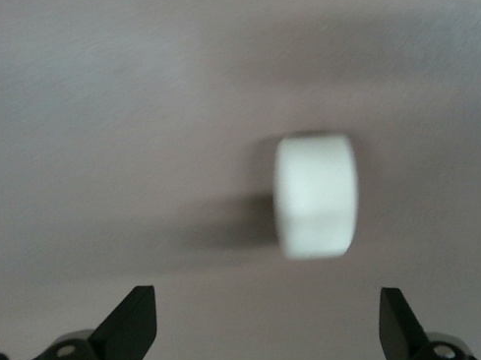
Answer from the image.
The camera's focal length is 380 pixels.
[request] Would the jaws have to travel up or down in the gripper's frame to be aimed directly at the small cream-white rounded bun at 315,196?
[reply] up
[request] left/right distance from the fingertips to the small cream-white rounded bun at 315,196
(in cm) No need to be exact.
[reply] right by 2cm
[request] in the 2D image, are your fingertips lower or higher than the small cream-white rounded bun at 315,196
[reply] lower
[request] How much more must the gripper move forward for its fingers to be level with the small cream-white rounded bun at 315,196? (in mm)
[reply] about 11mm
